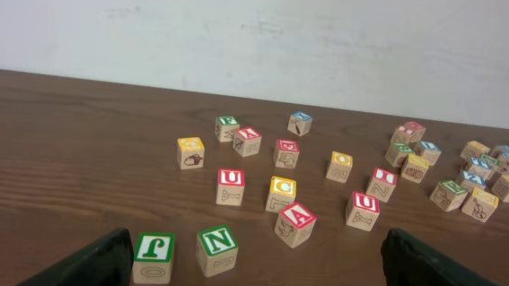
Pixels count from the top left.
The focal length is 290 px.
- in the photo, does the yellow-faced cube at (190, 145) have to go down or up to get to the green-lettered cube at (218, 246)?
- Down
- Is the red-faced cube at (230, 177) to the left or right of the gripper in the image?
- Left
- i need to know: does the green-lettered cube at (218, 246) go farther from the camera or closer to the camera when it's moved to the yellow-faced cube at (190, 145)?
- Farther
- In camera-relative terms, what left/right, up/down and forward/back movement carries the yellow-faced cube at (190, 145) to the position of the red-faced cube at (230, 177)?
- Right 5.5 cm; down 3.6 cm; back 4.1 cm
